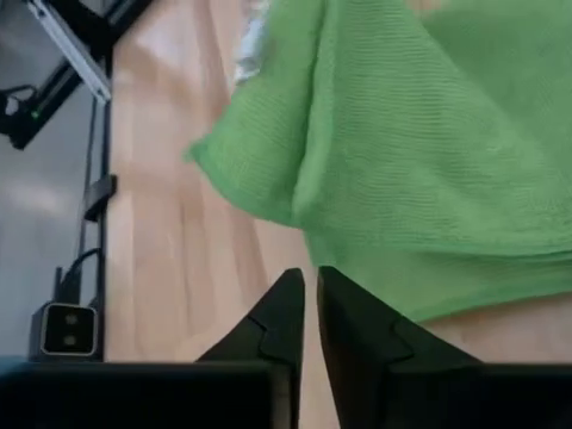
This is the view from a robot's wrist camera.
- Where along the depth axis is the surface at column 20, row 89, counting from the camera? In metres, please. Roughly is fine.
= 0.63
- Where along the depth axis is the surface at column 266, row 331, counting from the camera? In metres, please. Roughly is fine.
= 0.07
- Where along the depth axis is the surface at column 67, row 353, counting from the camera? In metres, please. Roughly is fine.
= 0.30
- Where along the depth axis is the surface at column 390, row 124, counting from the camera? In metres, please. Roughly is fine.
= 0.17
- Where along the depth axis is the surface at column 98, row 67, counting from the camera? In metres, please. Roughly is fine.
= 0.52
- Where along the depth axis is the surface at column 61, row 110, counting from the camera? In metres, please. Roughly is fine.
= 0.62
